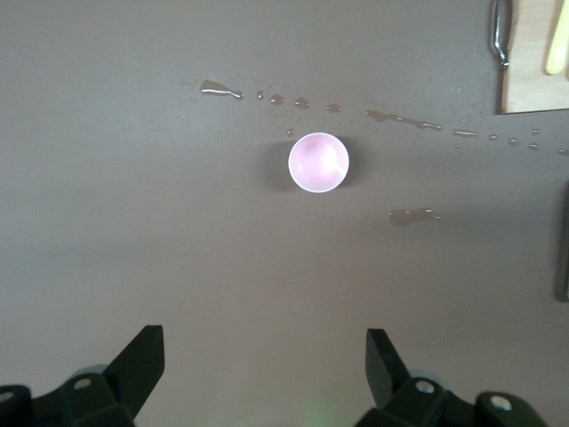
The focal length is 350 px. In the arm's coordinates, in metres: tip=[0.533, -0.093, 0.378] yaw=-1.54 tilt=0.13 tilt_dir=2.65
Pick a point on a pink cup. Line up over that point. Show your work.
Pink cup: pixel (318, 159)
Going straight down, the gripper lands at: (296, 207)
Gap right in the picture ≈ 0.033 m
Gap up in the picture ≈ 0.074 m
Picture right, in the arm's axes = (cos(yaw), sin(yaw)) = (cos(-1.54), sin(-1.54)) = (0.031, -1.000)
Picture up, in the arm's axes = (-sin(yaw), cos(yaw)) = (1.000, 0.031)
Move = gap right × picture right + gap up × picture up = 0.033 × (0.031, -1.000) + 0.074 × (1.000, 0.031) = (0.075, -0.031) m
New position = tip + move = (0.533, -0.093) + (0.075, -0.031) = (0.608, -0.124) m
Length of the move = √(0.075² + (-0.031)²) = 0.081 m
Lined up to begin with (within 0.02 m)? 0.081 ≥ 0.02, so no
